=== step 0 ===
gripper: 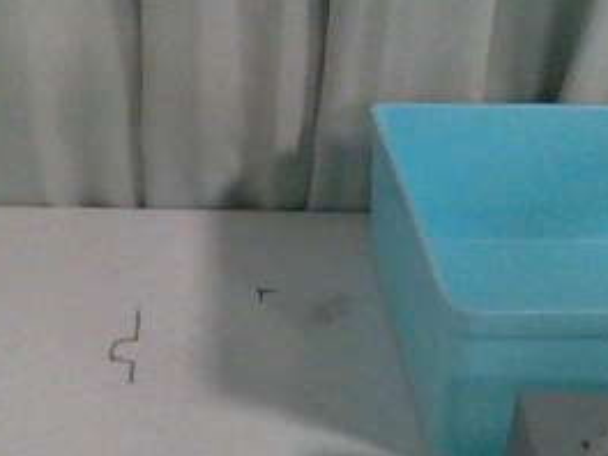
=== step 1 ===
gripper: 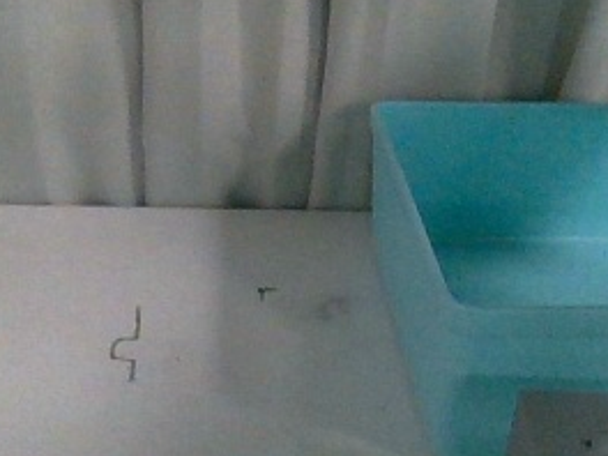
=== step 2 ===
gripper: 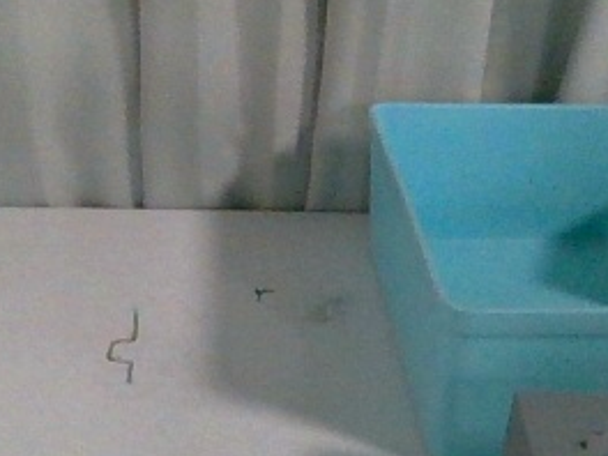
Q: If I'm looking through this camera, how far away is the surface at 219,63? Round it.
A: Around 24 inches.
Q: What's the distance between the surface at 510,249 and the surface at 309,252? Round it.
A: Around 5 inches.
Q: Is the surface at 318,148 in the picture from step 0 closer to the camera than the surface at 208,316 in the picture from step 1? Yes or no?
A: No.
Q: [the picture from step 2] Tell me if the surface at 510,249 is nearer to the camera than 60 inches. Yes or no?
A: Yes.
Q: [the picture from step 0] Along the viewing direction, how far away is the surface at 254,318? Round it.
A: Around 22 inches.
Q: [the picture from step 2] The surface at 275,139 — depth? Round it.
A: Around 25 inches.
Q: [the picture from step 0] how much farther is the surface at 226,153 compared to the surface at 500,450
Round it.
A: Around 8 inches.
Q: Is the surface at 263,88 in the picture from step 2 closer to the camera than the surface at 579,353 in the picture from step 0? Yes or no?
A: No.
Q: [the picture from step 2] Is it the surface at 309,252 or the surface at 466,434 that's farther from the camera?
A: The surface at 309,252.
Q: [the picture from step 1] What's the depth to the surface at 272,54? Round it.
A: Around 24 inches.
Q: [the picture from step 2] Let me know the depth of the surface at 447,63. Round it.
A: Around 24 inches.
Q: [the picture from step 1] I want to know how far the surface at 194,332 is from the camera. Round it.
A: Around 21 inches.
